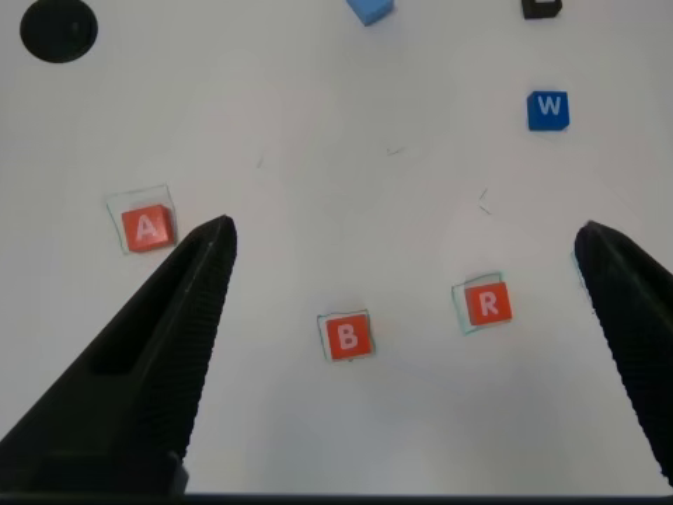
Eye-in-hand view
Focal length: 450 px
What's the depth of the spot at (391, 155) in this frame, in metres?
0.37 metres
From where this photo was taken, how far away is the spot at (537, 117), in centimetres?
36 centimetres
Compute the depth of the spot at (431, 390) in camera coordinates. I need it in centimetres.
35 centimetres
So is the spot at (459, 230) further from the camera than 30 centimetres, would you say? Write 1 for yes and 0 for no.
1
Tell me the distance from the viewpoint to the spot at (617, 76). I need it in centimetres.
38 centimetres
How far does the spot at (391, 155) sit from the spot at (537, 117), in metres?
0.13 metres
